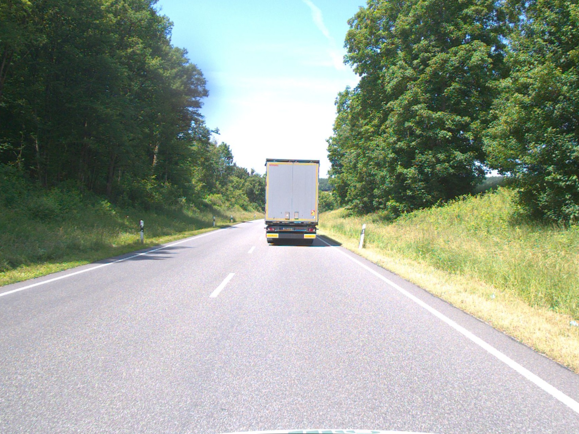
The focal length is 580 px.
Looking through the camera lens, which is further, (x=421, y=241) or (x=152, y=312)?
(x=421, y=241)

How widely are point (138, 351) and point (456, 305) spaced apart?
5.72 metres

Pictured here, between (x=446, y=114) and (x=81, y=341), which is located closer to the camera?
(x=81, y=341)

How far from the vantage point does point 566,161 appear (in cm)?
1878

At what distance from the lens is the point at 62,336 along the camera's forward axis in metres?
7.27

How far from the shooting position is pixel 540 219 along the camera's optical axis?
67.1 feet

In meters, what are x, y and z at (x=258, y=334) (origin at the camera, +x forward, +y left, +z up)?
(7.48, 0.39, -1.43)

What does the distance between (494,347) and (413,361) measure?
1.18 m

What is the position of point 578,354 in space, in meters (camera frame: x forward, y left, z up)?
(6.13, -3.06, -1.39)

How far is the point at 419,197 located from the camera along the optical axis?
36718 millimetres

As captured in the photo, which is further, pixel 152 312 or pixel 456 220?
pixel 456 220

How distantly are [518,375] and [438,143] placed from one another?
34.4m

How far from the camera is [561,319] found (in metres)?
8.83

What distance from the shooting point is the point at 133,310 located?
365 inches

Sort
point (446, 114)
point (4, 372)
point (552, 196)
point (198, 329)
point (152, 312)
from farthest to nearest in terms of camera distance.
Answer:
point (446, 114) → point (552, 196) → point (152, 312) → point (198, 329) → point (4, 372)

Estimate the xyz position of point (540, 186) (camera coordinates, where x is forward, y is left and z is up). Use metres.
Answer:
(18.50, -8.02, 0.94)

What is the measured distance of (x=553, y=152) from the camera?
20737 mm

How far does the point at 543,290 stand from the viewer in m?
10.6

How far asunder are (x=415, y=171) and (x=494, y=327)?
29574 millimetres

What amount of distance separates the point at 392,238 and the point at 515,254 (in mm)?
13617

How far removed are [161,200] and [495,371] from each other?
58647 millimetres

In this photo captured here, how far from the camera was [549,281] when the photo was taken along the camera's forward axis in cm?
1043

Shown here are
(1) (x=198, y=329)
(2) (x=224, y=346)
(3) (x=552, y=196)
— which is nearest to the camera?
(2) (x=224, y=346)
